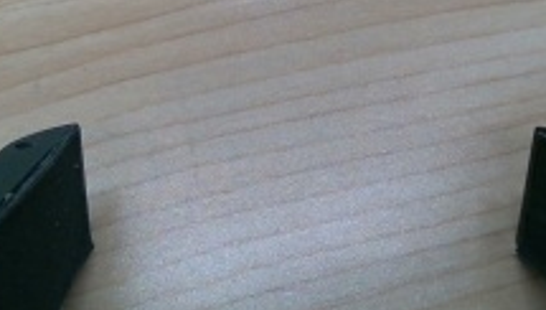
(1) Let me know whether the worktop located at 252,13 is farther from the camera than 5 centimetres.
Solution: yes
